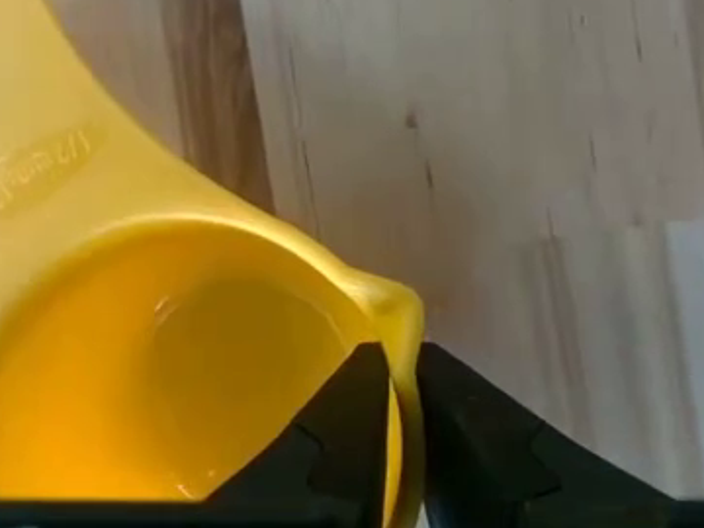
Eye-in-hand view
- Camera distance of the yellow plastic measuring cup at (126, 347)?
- approx. 11.8 cm
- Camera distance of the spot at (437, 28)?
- approx. 12.9 cm
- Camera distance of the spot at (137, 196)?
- approx. 9.6 cm
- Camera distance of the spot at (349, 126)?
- approx. 13.0 cm
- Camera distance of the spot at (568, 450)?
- approx. 6.8 cm
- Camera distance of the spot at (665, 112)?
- approx. 12.8 cm
